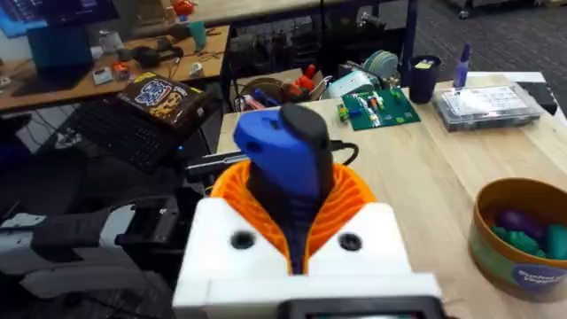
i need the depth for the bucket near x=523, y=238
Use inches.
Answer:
17.7 in or so.
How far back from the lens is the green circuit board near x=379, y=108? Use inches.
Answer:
34.0 in or so.
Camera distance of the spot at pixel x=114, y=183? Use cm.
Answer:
Around 217.6 cm.
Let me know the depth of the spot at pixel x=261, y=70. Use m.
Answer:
It's roughly 2.600 m from the lens.
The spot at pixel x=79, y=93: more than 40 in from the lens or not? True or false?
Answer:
true
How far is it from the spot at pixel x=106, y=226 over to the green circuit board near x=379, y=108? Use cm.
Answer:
69.5 cm
